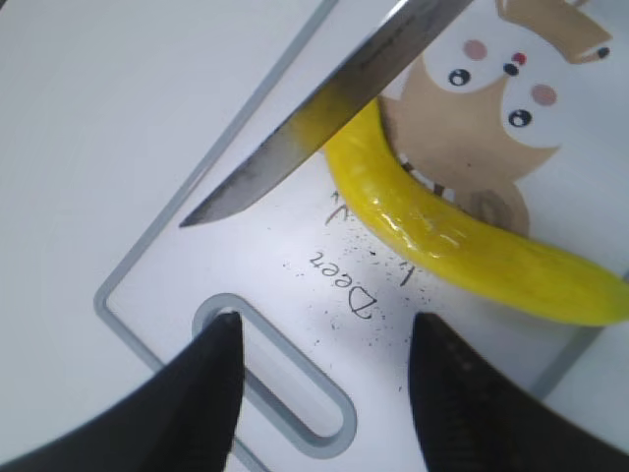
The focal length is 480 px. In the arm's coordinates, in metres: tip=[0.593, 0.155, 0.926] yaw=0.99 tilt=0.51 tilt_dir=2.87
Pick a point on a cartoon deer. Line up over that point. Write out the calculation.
Cartoon deer: at (450, 127)
Spot straight below the gripper: (366, 313)
Offset right in the image ≈ 0.047 m
Offset up in the image ≈ 0.101 m
Image right, in the arm's axes = (cos(yaw), sin(yaw)) = (cos(0.99), sin(0.99)) = (0.549, 0.836)
Image up, in the arm's axes = (-sin(yaw), cos(yaw)) = (-0.836, 0.549)
Move = offset right · image right + offset up · image up = 0.047 · (0.549, 0.836) + 0.101 · (-0.836, 0.549) = (-0.059, 0.095) m
Goal = tip + move = (0.593, 0.155) + (-0.059, 0.095) = (0.534, 0.250) m
Distance to move = √((-0.059)² + 0.095²) = 0.112 m
Lined up before the move (within 0.02 m)? 0.112 ≥ 0.02, so no
